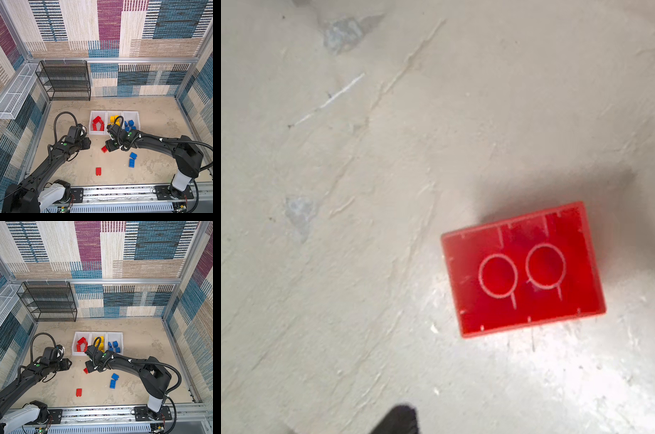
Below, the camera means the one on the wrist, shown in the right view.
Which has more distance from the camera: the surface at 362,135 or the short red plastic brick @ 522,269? the surface at 362,135
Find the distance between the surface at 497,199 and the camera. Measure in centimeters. 17.7 cm
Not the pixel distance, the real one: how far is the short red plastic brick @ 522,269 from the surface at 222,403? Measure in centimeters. 16.3 cm
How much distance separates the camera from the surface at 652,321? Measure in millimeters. 153 mm
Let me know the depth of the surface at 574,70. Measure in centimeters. 15.7 cm
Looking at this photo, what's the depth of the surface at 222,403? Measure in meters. 0.251 m
